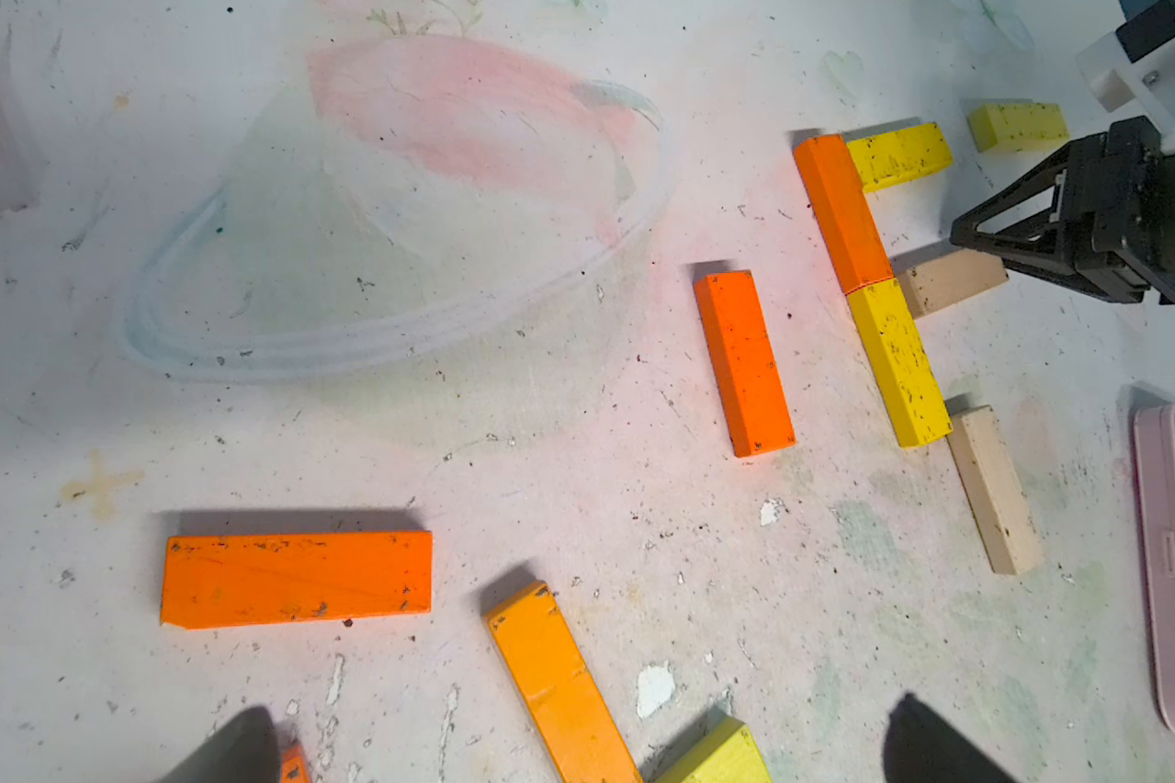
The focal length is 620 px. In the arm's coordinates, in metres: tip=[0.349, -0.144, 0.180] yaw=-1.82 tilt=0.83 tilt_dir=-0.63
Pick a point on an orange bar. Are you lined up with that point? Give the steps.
Orange bar: at (591, 754)
Spot straight below the gripper: (424, 616)
Error right in the image ≈ 0.069 m
Error up in the image ≈ -0.051 m
Image right, in the arm's axes = (cos(yaw), sin(yaw)) = (cos(-1.82), sin(-1.82)) = (-0.247, -0.969)
Image up, in the arm's axes = (-sin(yaw), cos(yaw)) = (0.969, -0.247)
Move = error right × image right + error up × image up = 0.069 × (-0.247, -0.969) + (-0.051) × (0.969, -0.247) = (-0.066, -0.054) m
Goal = tip + move = (0.349, -0.144) + (-0.066, -0.054) = (0.283, -0.198) m
Distance to move = √((-0.066)² + (-0.054)²) = 0.085 m
Lined up (within 0.02 m)? 0.085 ≥ 0.02, so no
